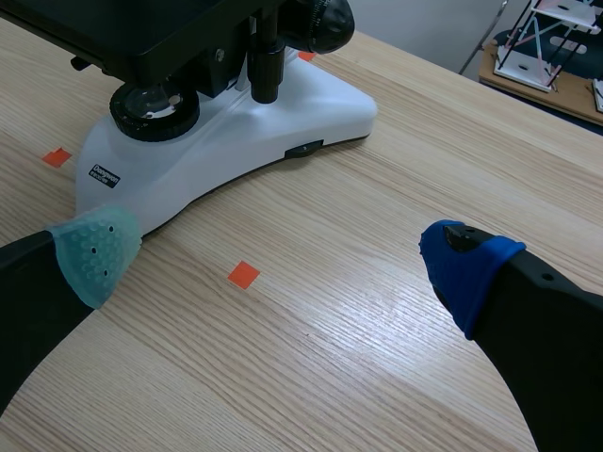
(1) Judging from the image, how far is pixel <138, 37> from the spot @ <320, 23>? Round it.
Solution: 5 inches
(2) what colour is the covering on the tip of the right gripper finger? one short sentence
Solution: the covering on the right finger is blue.
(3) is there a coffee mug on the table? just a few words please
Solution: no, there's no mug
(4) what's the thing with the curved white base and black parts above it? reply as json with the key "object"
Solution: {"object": "microscope"}
(5) How far away does pixel <150, 107> sit from the point where this was shot? Round it.
Solution: 11 inches
